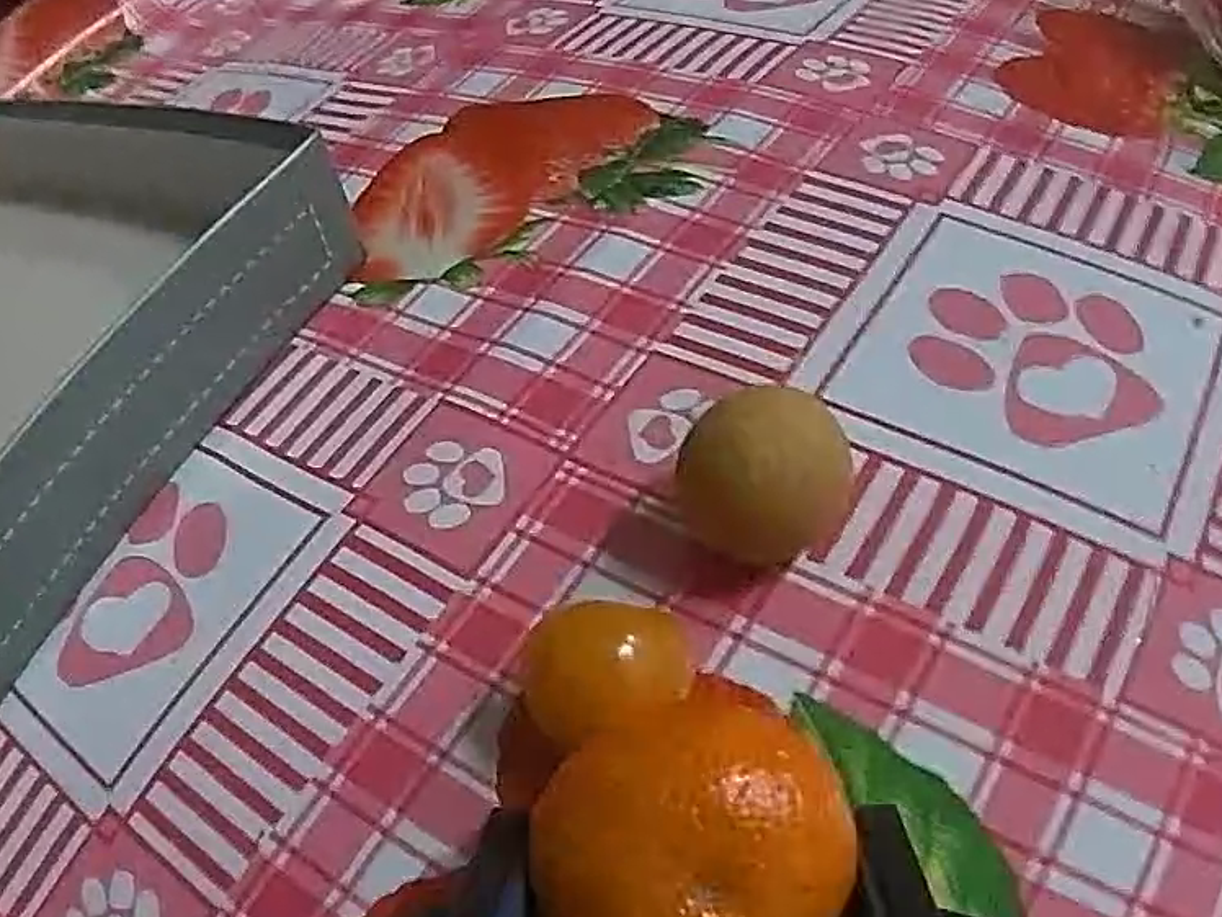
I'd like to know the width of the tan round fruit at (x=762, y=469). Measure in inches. 1.0
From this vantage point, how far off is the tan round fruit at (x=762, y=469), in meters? 0.141
